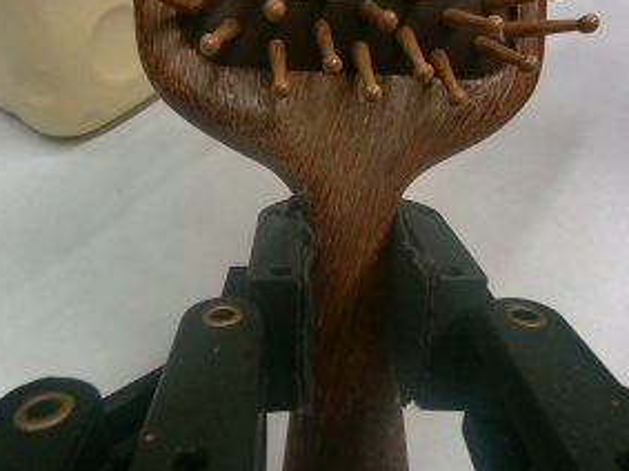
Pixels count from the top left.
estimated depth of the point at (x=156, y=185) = 8.4 inches
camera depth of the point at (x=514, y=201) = 9.2 inches
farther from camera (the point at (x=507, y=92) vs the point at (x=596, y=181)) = the point at (x=596, y=181)
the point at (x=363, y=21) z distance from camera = 3.5 inches
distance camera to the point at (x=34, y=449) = 2.0 inches
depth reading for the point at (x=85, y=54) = 7.6 inches
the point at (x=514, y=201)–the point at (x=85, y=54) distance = 8.0 inches
